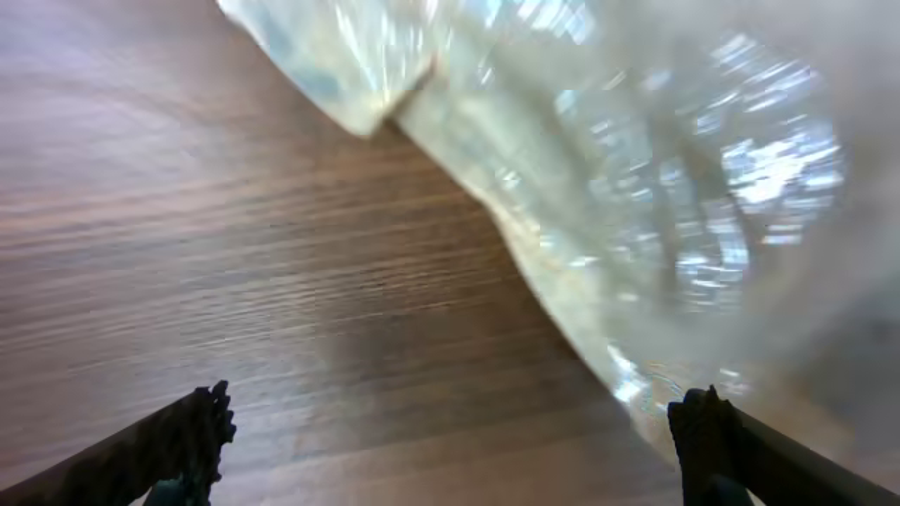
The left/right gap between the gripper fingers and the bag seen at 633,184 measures 56 mm right.
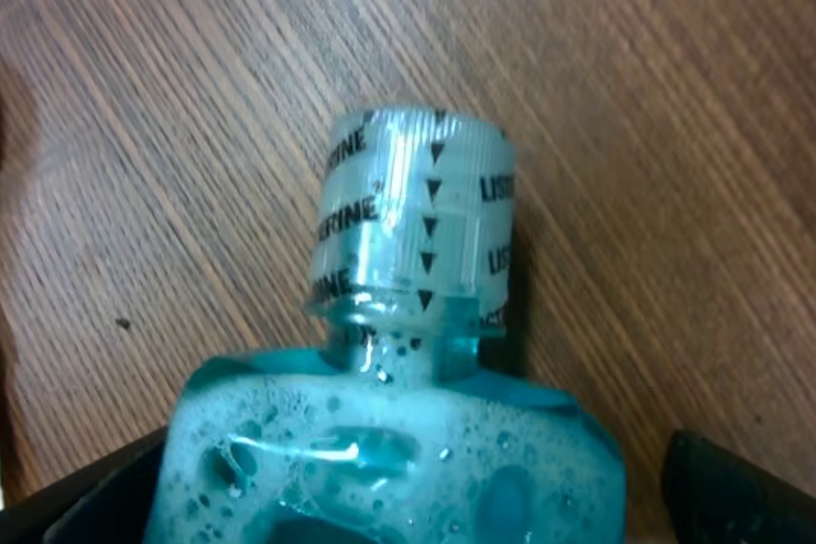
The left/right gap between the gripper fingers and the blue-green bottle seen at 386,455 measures 5 mm left.
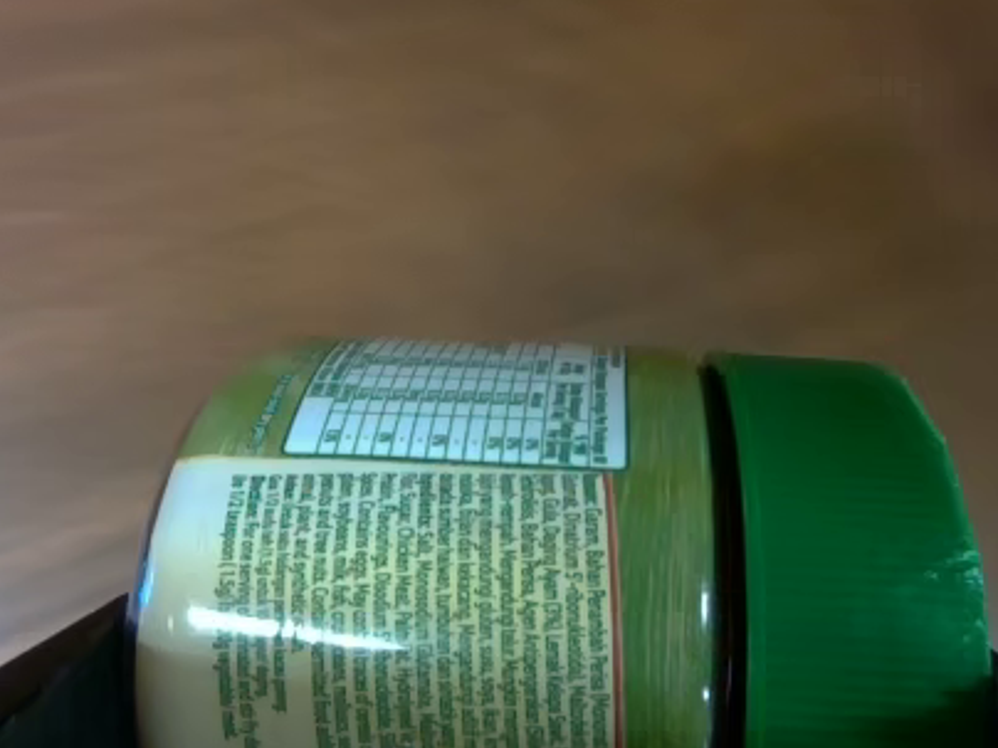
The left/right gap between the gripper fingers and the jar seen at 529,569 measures 1 mm right.
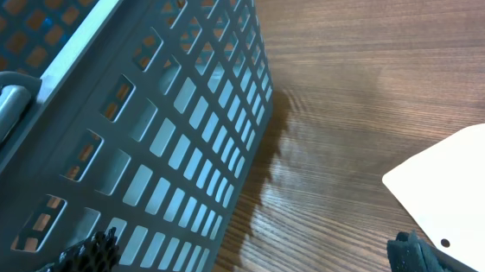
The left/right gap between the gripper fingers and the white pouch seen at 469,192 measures 201 mm right.
